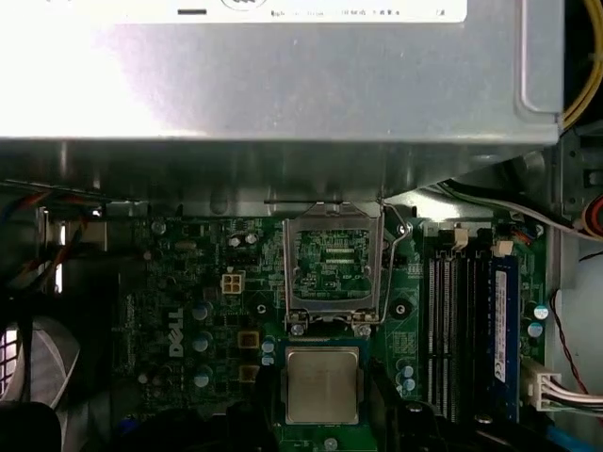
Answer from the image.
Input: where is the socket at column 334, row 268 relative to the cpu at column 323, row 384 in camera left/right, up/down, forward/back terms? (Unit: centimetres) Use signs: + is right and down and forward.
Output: 0.9, -4.2, 5.2
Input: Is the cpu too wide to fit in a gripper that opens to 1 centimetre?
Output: yep
